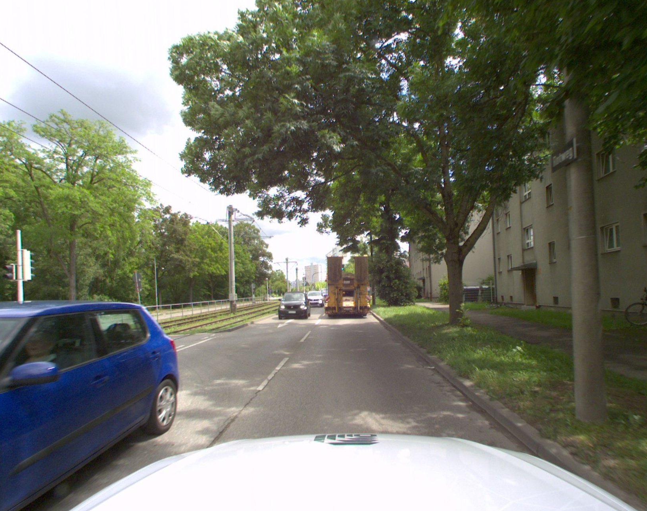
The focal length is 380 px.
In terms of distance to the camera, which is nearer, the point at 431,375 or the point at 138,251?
the point at 431,375

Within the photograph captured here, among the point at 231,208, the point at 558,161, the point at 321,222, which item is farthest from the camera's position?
the point at 231,208

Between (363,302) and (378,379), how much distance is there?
47.2ft

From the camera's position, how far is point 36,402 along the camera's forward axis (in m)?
2.52

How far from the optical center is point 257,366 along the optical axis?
792cm

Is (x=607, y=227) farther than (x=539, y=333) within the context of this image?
Yes

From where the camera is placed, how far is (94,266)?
34818 millimetres

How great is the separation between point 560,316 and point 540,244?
744cm

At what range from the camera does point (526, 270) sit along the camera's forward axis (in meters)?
22.0

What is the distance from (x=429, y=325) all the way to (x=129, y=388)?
34.8 feet

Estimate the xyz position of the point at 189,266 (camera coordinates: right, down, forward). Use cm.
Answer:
(-1569, 134, 4602)

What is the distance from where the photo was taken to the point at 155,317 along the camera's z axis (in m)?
4.43

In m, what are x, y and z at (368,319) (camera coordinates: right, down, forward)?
(2.40, 3.35, 20.08)

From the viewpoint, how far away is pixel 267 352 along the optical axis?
964cm

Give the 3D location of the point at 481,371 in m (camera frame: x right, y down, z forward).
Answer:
(2.37, 1.71, 5.52)

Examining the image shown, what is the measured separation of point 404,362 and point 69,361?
21.1 feet

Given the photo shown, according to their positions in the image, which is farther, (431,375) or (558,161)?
(431,375)

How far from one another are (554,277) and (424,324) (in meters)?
9.46

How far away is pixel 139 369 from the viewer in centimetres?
373

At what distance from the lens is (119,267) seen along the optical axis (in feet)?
134

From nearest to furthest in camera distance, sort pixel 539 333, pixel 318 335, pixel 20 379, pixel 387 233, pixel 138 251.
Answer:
1. pixel 20 379
2. pixel 539 333
3. pixel 318 335
4. pixel 387 233
5. pixel 138 251

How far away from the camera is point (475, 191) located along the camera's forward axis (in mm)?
5887

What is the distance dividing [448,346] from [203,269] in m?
49.0
